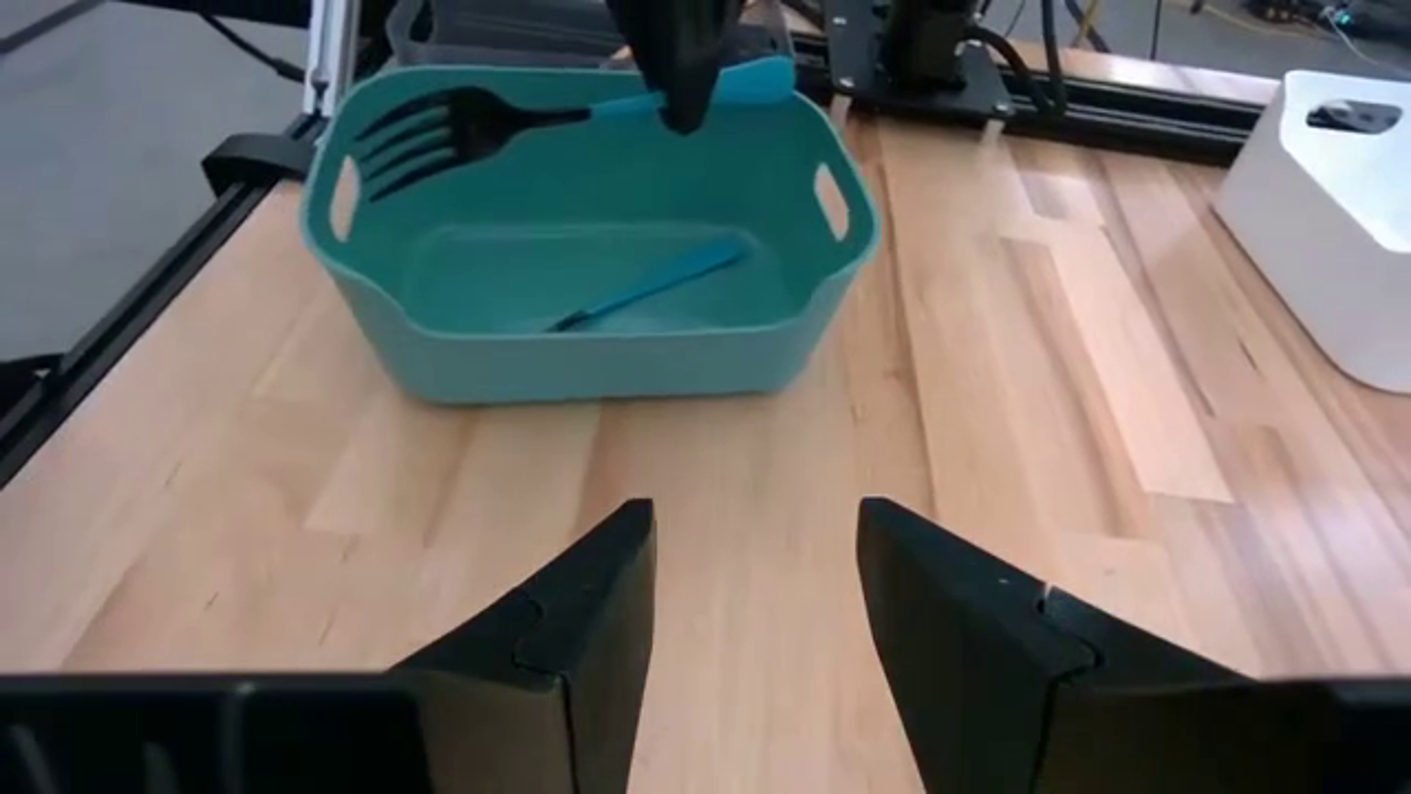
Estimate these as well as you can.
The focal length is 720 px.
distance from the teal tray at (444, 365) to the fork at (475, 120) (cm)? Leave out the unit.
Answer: 13.1
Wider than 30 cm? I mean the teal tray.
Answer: No.
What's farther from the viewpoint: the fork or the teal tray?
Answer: fork
